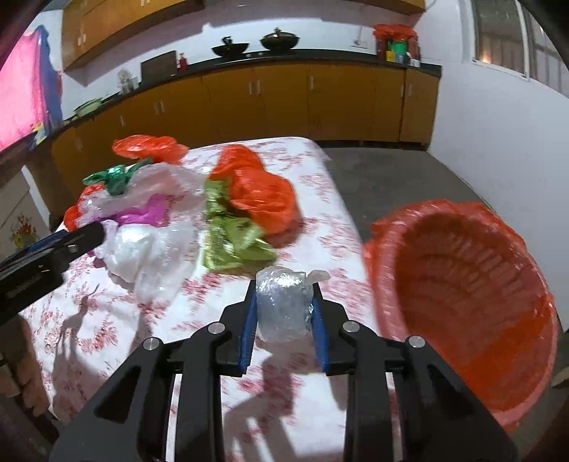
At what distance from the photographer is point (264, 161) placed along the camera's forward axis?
14.11 inches

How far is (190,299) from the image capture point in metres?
0.17

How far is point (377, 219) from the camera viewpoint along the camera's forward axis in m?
1.00

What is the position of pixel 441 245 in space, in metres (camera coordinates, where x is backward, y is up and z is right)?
(-0.255, -0.020, 0.226)

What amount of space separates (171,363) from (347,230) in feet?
0.65

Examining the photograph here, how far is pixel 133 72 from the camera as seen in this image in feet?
4.50

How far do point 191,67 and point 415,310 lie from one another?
232.5cm

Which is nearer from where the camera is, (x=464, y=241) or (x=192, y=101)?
(x=464, y=241)

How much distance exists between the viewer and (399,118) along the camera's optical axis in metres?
1.46

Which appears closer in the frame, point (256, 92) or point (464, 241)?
point (464, 241)

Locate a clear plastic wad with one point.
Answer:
(283, 302)

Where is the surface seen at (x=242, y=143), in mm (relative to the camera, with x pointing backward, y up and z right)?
(-440, 187, -89)

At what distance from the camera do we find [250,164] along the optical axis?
0.22 metres

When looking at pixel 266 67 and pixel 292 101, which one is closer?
pixel 266 67

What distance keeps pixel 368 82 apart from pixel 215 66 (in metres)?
1.12

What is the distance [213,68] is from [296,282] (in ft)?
5.45

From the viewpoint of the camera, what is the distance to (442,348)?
28.2 centimetres

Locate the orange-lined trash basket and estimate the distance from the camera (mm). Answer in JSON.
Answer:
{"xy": [466, 295], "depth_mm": 261}

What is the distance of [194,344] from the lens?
66mm
